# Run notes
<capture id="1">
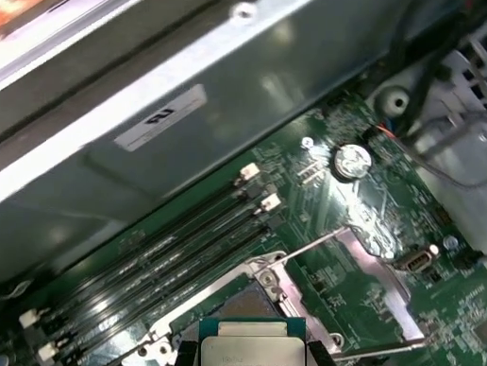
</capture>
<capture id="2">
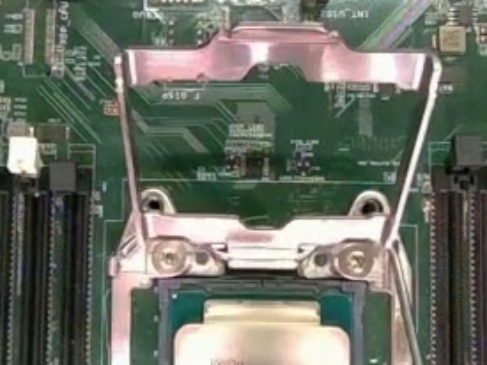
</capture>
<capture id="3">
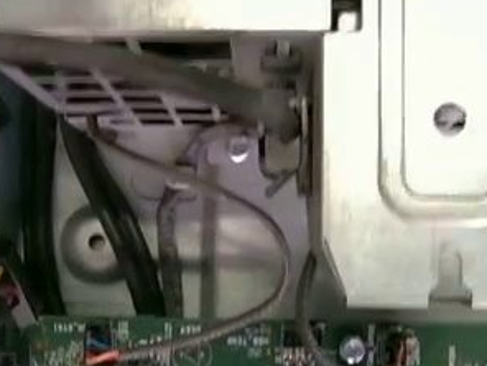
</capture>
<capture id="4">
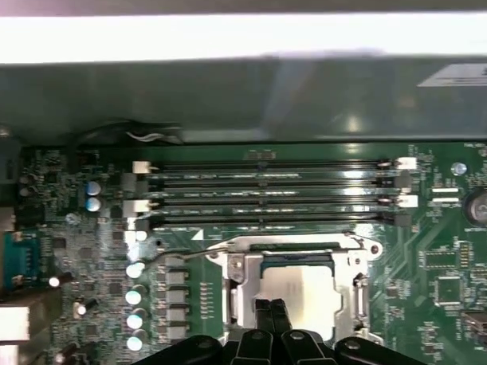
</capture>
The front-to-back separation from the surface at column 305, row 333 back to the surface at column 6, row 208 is 4.6 cm.
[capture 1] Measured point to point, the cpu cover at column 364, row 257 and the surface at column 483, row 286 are 7.1 cm apart.
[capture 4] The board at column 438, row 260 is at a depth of 18.5 cm.
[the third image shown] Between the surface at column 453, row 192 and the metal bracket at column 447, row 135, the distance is 1.1 cm.
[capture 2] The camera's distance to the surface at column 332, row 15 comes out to 18.2 cm.
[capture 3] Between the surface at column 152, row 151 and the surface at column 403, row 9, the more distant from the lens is the surface at column 152, row 151.
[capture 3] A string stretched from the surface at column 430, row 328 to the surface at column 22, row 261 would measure 12.9 cm.
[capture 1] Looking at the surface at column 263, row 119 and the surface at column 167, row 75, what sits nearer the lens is the surface at column 167, row 75.
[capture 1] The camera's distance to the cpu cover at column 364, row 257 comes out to 21.5 cm.
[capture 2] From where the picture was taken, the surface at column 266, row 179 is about 18.2 cm away.
